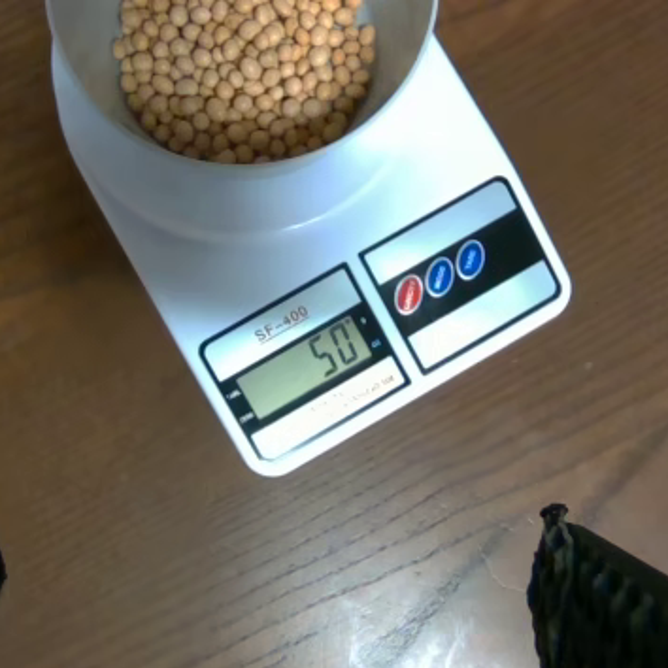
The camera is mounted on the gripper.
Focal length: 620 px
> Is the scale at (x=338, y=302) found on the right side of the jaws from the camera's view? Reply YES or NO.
YES.
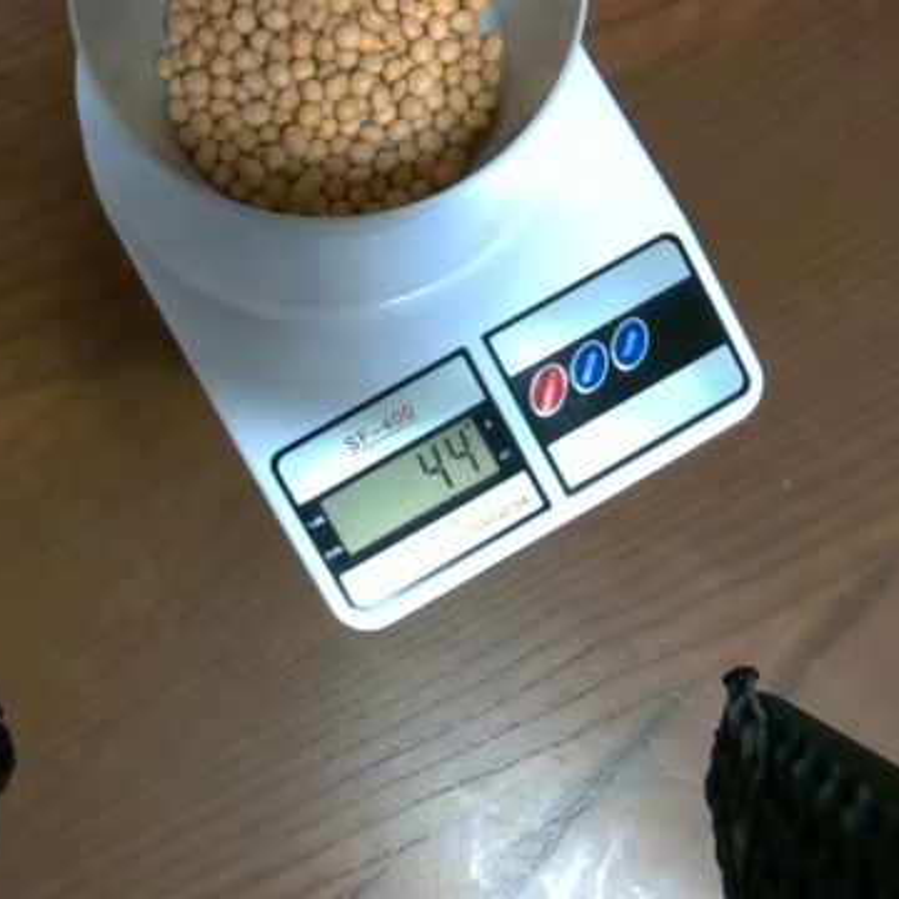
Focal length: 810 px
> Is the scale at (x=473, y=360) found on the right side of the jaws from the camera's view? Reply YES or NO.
YES.
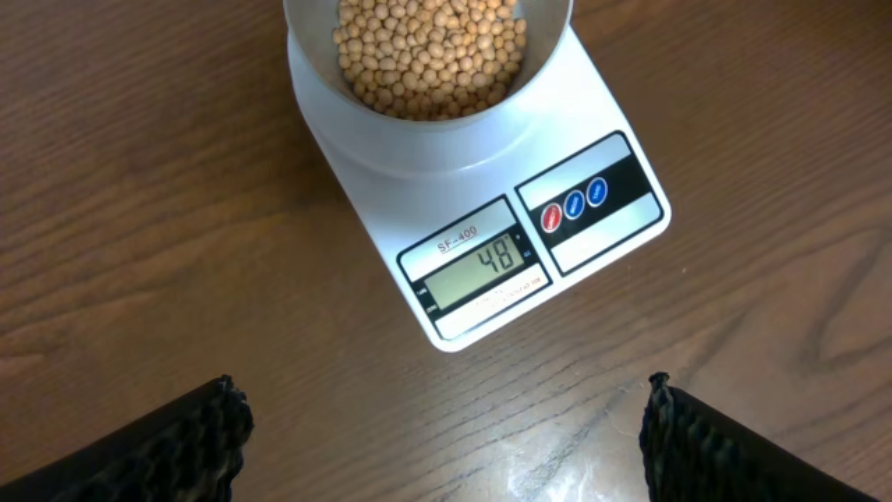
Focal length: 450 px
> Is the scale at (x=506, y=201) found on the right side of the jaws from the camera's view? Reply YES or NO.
YES.
